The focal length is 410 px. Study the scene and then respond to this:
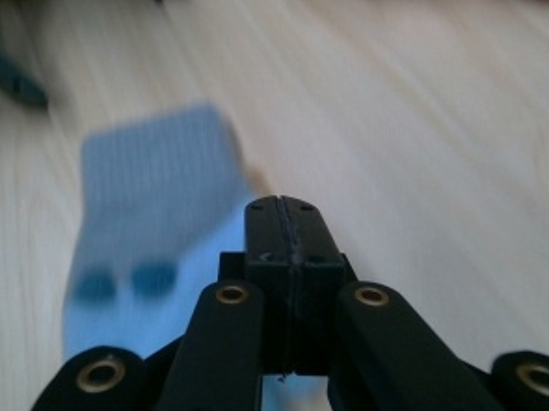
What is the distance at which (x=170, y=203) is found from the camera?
133mm

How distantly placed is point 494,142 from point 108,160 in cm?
15.0

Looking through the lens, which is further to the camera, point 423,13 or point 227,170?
point 423,13

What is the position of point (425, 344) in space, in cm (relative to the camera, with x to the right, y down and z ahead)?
(2.1, 1.9, 5.9)

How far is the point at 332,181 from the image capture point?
15.3cm

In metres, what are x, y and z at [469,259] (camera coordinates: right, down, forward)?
(0.064, 0.018, 0.139)

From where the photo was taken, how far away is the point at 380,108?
16.6cm

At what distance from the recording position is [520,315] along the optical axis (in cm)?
13.1

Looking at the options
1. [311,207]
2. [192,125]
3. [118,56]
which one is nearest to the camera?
[311,207]

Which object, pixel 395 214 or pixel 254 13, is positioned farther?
pixel 254 13

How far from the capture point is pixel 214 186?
13.5cm

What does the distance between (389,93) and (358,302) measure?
0.404 ft

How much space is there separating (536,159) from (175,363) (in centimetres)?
15.3

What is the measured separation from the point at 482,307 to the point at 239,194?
85 millimetres

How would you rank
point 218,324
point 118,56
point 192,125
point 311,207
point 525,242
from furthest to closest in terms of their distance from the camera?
point 118,56 → point 192,125 → point 525,242 → point 311,207 → point 218,324

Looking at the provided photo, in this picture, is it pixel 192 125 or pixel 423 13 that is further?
pixel 423 13

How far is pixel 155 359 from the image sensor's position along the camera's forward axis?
0.199 feet

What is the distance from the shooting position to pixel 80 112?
0.172 metres

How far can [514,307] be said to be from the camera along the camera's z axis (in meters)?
0.132

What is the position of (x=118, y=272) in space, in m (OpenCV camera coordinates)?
(-0.050, 0.021, 0.125)

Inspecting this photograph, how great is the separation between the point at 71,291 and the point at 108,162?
0.053 m

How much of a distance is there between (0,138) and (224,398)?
174 millimetres

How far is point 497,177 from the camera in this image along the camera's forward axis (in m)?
0.152
